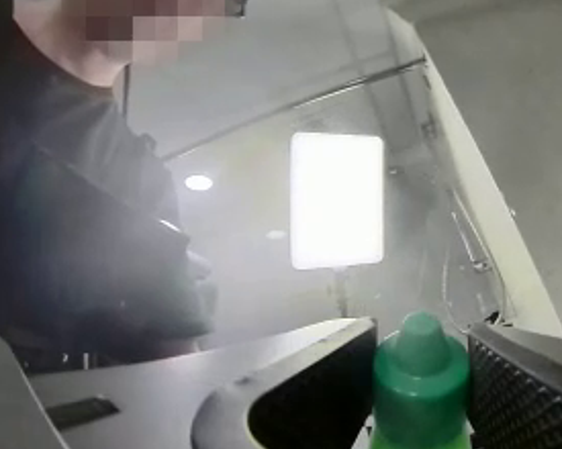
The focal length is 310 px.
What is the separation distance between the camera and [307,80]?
42.88 inches

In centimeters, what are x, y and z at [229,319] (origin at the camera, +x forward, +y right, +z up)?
(156.9, -25.1, -44.2)

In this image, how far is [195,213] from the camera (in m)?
1.874

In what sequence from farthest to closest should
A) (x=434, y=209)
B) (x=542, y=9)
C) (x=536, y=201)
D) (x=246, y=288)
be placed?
(x=246, y=288)
(x=434, y=209)
(x=542, y=9)
(x=536, y=201)

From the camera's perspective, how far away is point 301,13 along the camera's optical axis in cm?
85.1

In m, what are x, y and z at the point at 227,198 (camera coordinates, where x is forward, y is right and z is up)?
(1.750, -0.281, 0.130)

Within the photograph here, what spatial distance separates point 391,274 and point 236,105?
2.834 ft

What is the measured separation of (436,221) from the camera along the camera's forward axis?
1032 millimetres

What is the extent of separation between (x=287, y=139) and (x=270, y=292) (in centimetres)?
69.0

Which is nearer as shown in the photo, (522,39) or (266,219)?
(522,39)

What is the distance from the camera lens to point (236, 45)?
0.976m

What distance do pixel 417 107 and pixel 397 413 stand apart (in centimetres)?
122.9

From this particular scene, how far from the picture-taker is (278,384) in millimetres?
70

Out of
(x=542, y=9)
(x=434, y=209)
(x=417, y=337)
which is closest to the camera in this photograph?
(x=417, y=337)

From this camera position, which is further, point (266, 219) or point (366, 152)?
point (266, 219)

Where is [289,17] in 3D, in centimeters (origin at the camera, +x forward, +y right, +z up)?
(86.9, -2.2, 63.2)

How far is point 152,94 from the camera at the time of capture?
1168 mm

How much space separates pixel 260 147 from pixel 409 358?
1.372m

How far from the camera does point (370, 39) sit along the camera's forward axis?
910 millimetres

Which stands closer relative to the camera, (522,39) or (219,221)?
(522,39)

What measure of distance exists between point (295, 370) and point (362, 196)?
0.899 meters

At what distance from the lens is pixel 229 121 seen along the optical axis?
1.291m

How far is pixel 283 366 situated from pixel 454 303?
3.323ft
